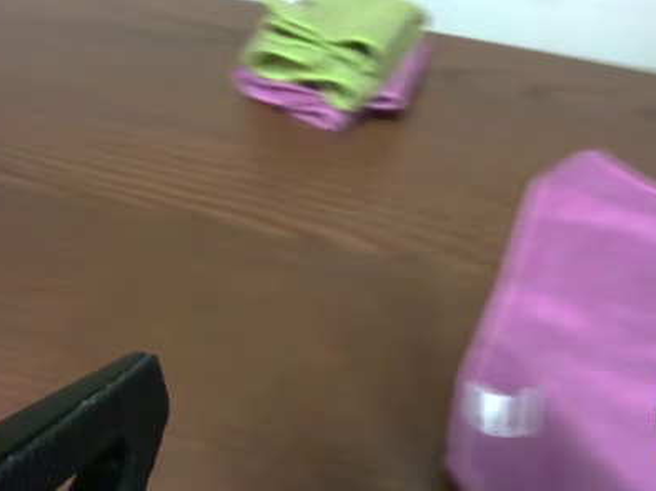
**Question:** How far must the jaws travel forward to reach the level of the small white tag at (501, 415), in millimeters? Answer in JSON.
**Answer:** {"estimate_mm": 115}

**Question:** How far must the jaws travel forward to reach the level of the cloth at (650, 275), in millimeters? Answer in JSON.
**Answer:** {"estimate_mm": 216}

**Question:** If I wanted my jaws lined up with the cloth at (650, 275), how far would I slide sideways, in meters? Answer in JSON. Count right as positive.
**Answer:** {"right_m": 0.155}

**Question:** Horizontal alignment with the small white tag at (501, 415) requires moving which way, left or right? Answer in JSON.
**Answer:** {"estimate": "right"}

